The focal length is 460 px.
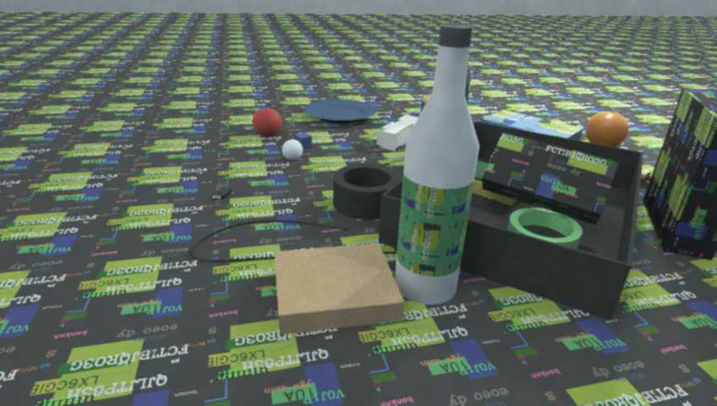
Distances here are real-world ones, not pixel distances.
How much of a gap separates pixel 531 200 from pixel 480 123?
272 mm

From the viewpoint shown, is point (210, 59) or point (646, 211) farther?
point (210, 59)

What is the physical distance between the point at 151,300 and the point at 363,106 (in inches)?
31.97

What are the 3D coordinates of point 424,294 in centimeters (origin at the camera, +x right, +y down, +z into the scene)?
(7.6, 10.6, 53.4)

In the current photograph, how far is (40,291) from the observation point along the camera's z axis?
0.54 metres

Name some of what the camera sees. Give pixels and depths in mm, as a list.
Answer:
- box (550, 177): 681 mm
- bottle (438, 179): 466 mm

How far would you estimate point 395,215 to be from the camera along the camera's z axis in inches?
24.46

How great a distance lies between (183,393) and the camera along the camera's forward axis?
42.0 centimetres

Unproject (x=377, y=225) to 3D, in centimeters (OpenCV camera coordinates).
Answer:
(2.9, 3.4, 69.8)

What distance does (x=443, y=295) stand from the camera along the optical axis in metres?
0.54

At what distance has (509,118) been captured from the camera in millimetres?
1108

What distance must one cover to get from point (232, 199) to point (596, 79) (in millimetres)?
1454

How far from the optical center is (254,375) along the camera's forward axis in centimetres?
44.1

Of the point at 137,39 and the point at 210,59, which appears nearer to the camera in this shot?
the point at 210,59

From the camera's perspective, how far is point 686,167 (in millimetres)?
632

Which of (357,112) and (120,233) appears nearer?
(120,233)

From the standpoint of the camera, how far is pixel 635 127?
1171 millimetres

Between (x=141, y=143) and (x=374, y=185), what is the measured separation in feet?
1.73
